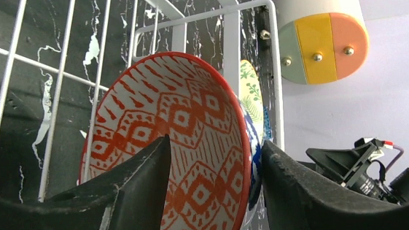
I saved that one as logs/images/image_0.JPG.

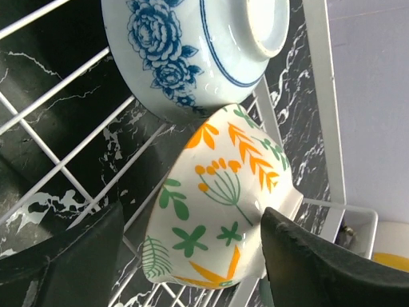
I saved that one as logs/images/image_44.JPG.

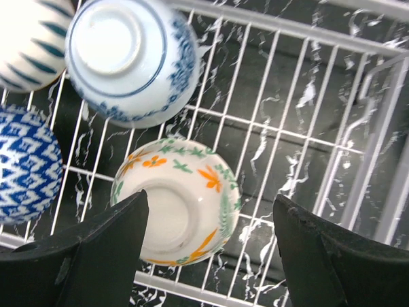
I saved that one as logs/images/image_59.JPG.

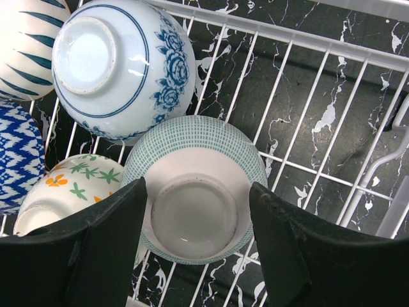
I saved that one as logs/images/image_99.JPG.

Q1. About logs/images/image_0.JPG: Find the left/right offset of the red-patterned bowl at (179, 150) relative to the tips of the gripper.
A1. left by 0.9 inches

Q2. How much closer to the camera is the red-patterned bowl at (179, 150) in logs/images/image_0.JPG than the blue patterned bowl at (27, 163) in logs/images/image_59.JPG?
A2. 1.8 inches

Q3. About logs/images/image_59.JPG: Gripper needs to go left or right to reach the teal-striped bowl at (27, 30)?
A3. left

